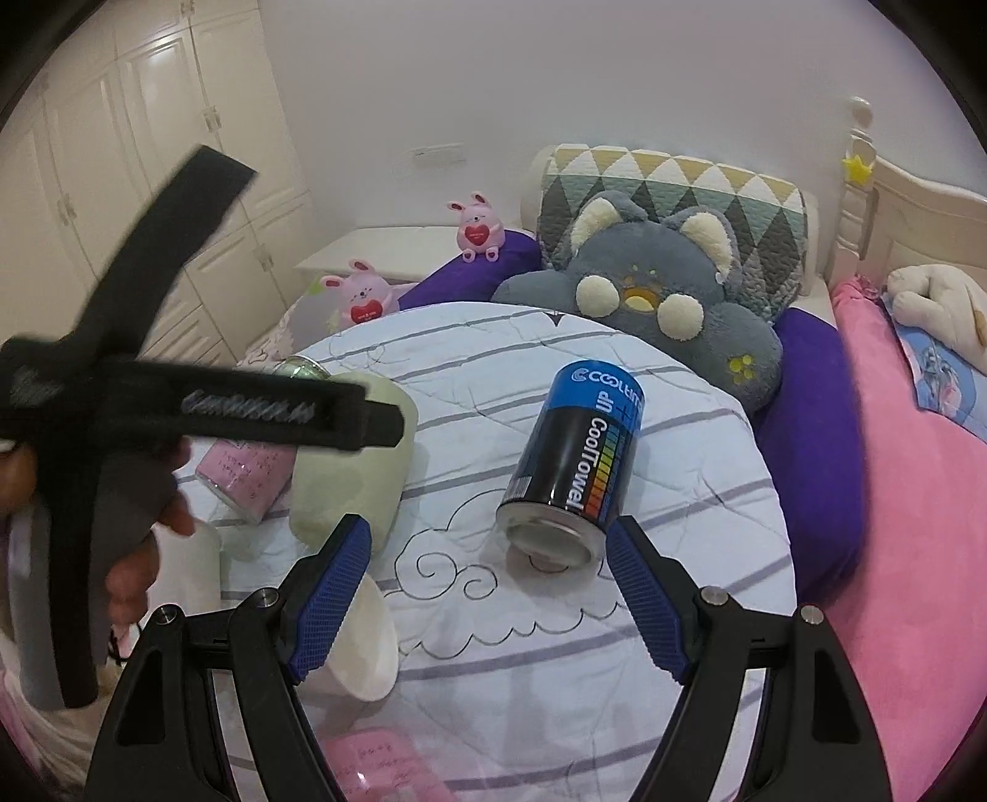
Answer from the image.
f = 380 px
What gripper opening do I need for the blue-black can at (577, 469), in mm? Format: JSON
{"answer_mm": 59}
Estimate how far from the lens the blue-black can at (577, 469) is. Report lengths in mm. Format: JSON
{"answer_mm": 180}
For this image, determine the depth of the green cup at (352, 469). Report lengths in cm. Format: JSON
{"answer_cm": 21.2}
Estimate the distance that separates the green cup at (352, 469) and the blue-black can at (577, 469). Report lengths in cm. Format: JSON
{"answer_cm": 12.6}
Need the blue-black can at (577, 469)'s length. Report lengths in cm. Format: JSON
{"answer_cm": 13.0}
